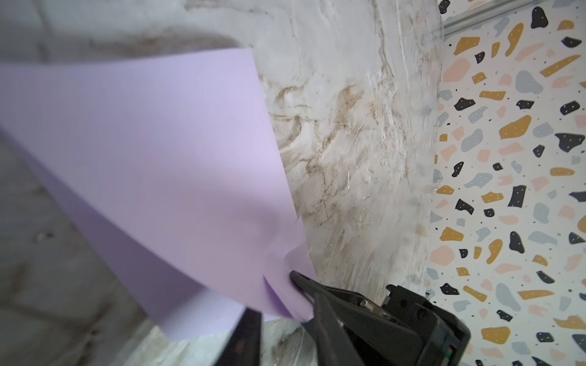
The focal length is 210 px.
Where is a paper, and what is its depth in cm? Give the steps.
Location: (145, 141)
Endpoints: (134, 60), (179, 339)
Span in pixels = √((179 - 134)² + (339 - 60)²) = 283 px
True span ≈ 11.4 cm
Distance = focal length · true span / span in pixels = 210 · 11.4 / 283 = 8.5 cm
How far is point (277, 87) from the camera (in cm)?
13.4
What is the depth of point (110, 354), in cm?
8.0
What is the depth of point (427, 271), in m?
0.643
